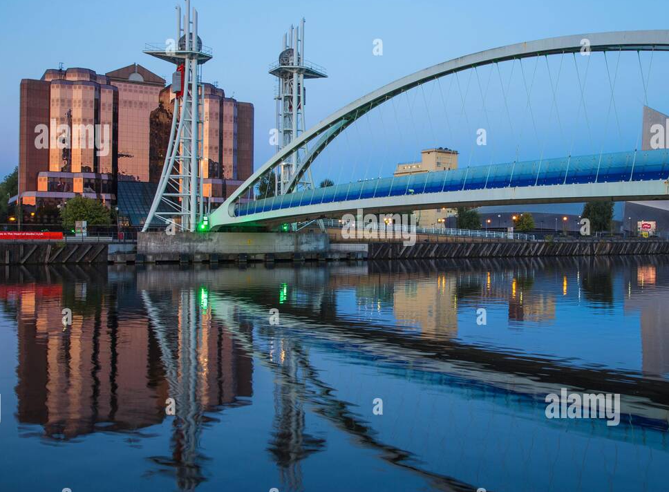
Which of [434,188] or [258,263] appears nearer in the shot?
[434,188]

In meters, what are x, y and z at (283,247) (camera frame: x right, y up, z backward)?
(-4.41, -0.15, -64.70)

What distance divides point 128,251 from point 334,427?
53453mm

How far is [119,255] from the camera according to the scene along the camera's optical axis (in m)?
57.7

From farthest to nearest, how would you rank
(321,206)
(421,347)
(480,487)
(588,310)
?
(321,206) → (588,310) → (421,347) → (480,487)

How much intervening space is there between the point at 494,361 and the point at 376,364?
2.51 metres

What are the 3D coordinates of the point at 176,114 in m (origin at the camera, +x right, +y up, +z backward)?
(-12.86, 10.75, -62.08)

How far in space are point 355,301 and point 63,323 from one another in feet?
37.5

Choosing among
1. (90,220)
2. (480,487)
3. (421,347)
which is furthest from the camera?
(90,220)

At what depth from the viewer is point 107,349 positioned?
16.2 m

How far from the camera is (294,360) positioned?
586 inches

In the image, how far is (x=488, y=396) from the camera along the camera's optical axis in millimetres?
11593

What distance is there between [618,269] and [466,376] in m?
50.1

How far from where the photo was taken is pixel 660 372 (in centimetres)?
1373

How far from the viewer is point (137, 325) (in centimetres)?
2041

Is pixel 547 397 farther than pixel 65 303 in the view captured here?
No

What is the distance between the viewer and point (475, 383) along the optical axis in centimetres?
1263

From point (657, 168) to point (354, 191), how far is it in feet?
76.5

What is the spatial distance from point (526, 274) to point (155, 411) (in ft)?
138

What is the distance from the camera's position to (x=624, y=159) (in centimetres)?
2529

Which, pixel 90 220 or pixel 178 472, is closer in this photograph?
pixel 178 472

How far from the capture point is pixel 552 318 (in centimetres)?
2302

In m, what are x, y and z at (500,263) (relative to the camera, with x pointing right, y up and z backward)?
(15.22, -1.61, -67.57)
